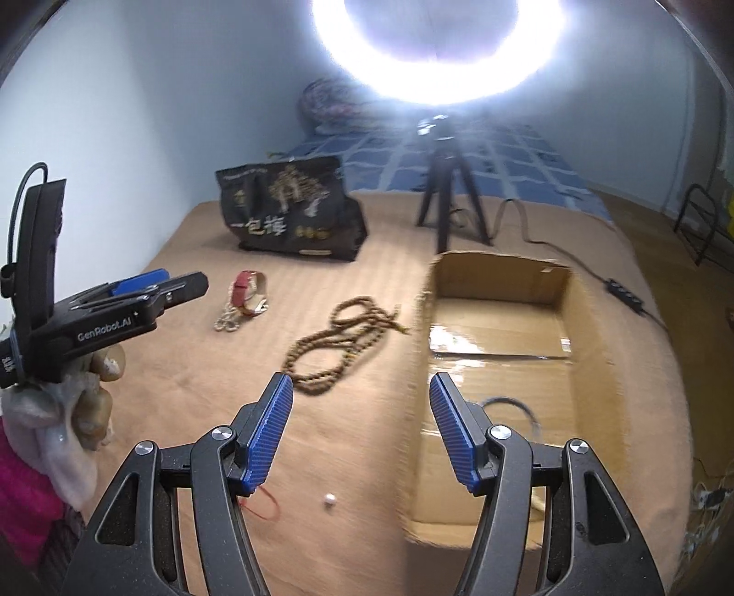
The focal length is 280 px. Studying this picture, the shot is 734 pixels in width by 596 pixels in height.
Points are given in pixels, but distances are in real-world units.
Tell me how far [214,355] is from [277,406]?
264 millimetres

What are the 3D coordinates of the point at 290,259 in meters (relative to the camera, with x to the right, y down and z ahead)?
(-0.108, -0.070, 0.423)

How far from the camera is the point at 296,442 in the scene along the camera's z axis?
232 millimetres

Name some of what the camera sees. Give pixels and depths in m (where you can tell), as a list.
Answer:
- cardboard box (592,330): 0.202 m
- brown bead necklace (339,344)

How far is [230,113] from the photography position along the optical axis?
0.630 m

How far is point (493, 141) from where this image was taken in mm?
782

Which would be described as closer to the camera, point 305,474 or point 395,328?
point 305,474

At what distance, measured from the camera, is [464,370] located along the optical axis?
0.830 feet

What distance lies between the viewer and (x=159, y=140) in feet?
1.470

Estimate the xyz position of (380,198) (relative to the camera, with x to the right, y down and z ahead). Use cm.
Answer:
(3.6, -20.2, 51.1)

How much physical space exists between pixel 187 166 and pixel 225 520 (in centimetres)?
76.9

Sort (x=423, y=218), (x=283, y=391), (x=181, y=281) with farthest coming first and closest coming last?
1. (x=423, y=218)
2. (x=181, y=281)
3. (x=283, y=391)

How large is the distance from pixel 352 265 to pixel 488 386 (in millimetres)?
242

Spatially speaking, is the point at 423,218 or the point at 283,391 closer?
the point at 283,391

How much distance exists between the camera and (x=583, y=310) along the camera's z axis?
22.0 centimetres

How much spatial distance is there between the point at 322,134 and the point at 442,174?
921 millimetres

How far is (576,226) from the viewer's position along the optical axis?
0.393 metres

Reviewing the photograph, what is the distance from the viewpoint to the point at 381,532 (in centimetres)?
16.9
